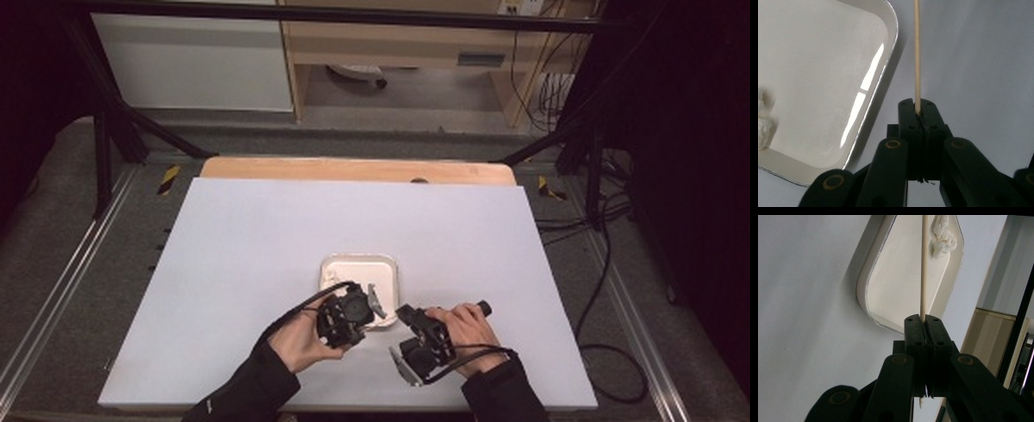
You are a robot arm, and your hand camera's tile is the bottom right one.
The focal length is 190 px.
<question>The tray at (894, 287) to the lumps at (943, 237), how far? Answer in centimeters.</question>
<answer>9.2 centimeters</answer>
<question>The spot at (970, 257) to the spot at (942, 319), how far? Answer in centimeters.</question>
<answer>13.5 centimeters</answer>
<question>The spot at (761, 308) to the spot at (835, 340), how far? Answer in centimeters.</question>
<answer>5.6 centimeters</answer>
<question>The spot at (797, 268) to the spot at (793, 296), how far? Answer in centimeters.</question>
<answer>1.7 centimeters</answer>
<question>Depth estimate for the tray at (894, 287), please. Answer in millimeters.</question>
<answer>186 millimeters</answer>
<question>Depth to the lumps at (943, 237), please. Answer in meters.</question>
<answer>0.217 meters</answer>
